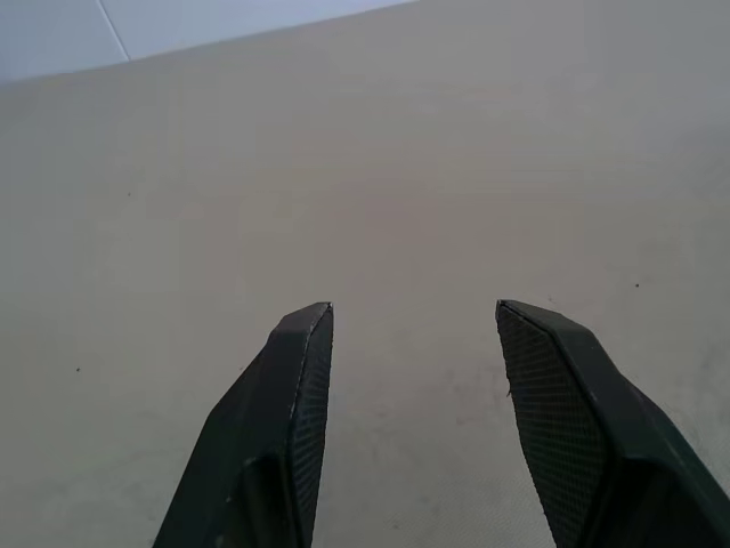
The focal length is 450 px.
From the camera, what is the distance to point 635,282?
18.1 cm

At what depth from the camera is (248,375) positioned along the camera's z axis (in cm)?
7.1

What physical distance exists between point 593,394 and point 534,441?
2.3 cm

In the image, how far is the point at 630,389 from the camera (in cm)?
6.5

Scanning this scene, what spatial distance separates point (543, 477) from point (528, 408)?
0.01m

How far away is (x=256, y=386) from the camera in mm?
69

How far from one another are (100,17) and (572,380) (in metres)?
0.63

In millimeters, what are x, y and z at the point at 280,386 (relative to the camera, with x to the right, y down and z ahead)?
(-13, 16, 68)

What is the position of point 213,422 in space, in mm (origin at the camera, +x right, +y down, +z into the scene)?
(-22, 21, 65)

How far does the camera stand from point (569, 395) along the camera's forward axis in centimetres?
6.8

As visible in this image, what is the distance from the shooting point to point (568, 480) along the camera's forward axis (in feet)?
0.23

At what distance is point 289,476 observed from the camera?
2.43 inches

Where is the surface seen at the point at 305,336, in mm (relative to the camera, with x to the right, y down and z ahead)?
(-10, 10, 77)

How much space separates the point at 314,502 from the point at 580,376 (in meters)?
0.05

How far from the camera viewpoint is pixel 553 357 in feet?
0.24

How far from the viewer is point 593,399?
0.208 feet
